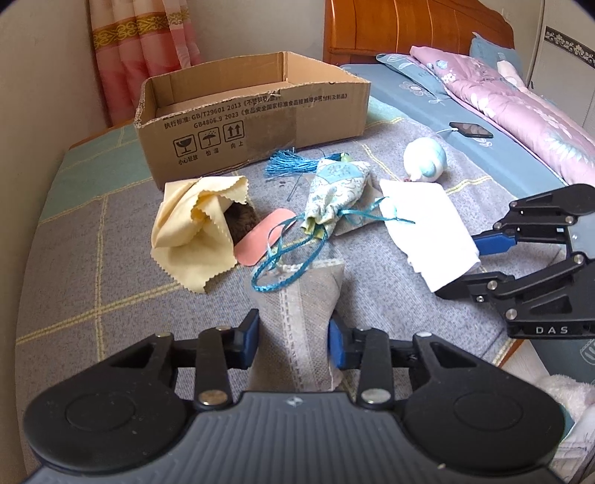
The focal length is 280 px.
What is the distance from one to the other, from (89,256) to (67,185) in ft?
0.546

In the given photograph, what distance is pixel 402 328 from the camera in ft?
0.534

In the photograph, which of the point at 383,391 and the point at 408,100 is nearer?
the point at 383,391

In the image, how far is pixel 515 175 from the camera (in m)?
0.502

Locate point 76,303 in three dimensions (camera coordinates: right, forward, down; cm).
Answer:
(-17.6, 16.8, 4.3)

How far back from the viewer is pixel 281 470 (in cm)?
3.8

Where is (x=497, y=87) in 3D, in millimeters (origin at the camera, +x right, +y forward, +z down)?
(797, 726, -638)

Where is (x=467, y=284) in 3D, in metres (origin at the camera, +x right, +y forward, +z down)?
(0.110, 0.151, 0.022)

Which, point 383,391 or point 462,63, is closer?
point 383,391

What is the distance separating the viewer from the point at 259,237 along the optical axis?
20.8cm

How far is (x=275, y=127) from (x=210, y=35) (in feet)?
3.418

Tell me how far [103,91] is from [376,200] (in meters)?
0.818

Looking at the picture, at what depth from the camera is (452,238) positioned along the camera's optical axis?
0.540ft

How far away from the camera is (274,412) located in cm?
5.4

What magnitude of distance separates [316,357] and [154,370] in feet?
0.251

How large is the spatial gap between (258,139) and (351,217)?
0.126 metres

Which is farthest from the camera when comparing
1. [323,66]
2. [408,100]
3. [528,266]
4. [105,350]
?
[408,100]

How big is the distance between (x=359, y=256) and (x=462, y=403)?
0.153 meters

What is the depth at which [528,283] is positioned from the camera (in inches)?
4.39

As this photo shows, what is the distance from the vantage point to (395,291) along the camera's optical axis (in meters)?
0.181

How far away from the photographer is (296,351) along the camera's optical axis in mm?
125

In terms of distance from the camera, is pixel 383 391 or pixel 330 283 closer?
pixel 383 391

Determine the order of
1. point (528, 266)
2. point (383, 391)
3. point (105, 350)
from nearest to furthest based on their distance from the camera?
point (383, 391), point (105, 350), point (528, 266)
